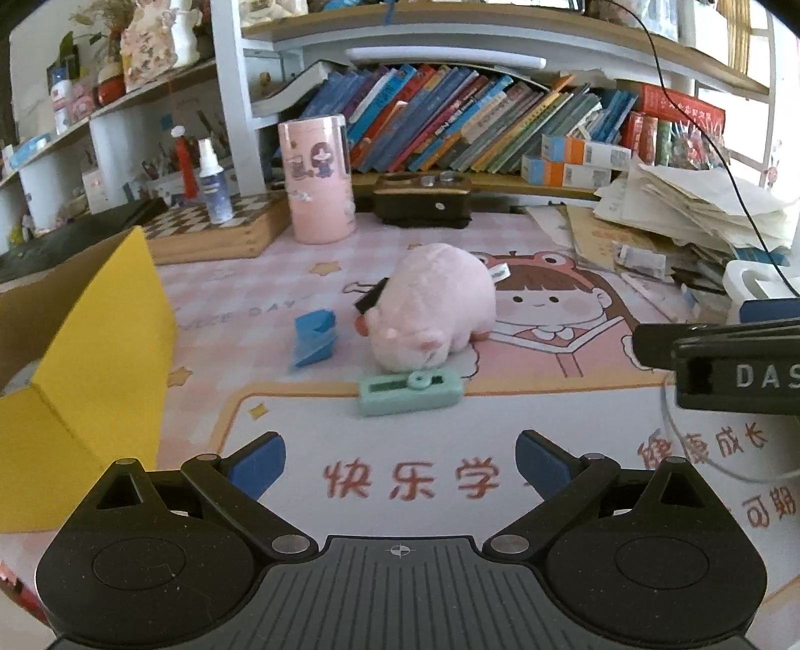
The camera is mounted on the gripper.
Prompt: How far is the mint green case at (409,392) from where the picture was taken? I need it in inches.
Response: Approximately 9.3 inches.

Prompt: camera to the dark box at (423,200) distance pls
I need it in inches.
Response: Approximately 18.3 inches.

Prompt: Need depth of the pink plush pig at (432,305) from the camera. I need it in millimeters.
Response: Approximately 236 millimeters.

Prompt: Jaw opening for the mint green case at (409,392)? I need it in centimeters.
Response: Approximately 2.5 centimeters.

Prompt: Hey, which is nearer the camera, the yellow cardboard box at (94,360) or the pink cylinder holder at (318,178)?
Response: The yellow cardboard box.

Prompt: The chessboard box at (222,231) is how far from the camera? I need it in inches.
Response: Approximately 16.9 inches.

